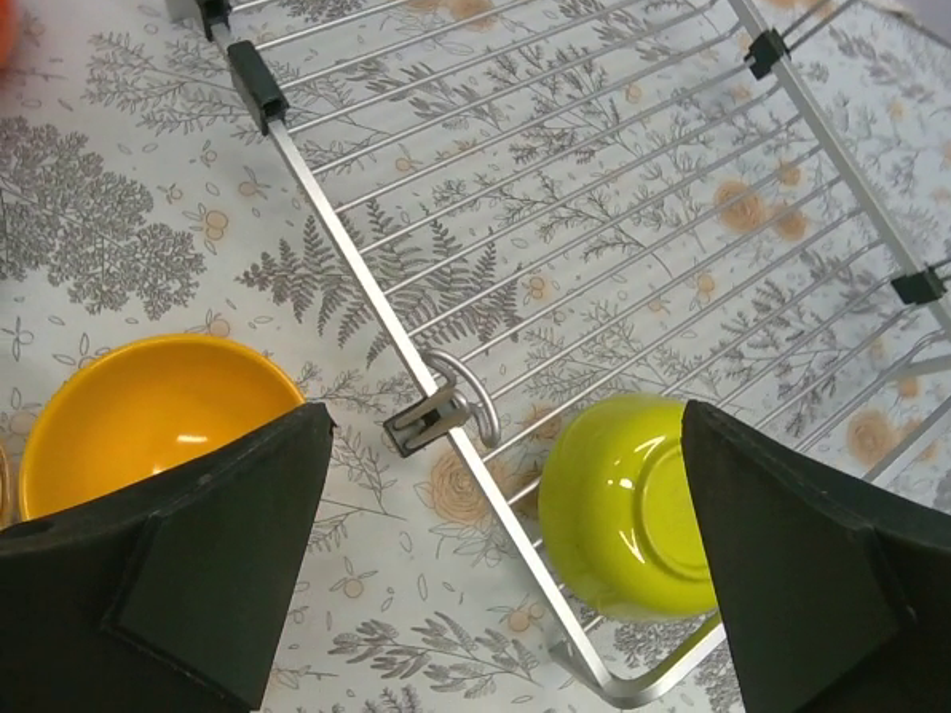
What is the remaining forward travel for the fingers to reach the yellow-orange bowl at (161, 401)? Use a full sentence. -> The axial distance from the jaws to the yellow-orange bowl at (161, 401) is 7.6cm.
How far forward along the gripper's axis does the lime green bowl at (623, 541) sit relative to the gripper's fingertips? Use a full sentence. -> The forward offset of the lime green bowl at (623, 541) from the gripper's fingertips along the approach axis is 2.2cm.
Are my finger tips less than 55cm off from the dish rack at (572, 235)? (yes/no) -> Yes
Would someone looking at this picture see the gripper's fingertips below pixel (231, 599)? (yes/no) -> No.
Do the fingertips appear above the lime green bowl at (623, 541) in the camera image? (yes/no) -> Yes.
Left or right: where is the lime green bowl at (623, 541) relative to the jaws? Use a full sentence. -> In this image, the lime green bowl at (623, 541) sits on the gripper's right.
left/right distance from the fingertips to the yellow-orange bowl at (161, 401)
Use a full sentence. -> The lateral move that lines the hand up with the yellow-orange bowl at (161, 401) is 15.6cm to the left.
